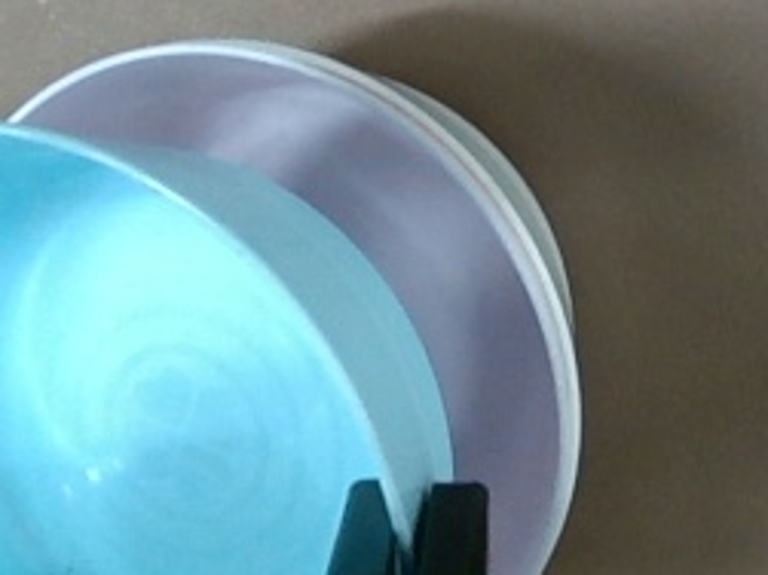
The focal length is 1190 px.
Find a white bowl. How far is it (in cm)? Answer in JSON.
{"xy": [561, 334], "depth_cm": 19.6}
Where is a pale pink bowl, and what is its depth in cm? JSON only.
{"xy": [387, 221], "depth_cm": 21.5}
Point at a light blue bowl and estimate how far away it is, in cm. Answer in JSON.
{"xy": [16, 405], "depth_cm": 19.4}
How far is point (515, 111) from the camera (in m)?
0.23
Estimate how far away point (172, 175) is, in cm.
14.7
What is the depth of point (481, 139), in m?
0.23
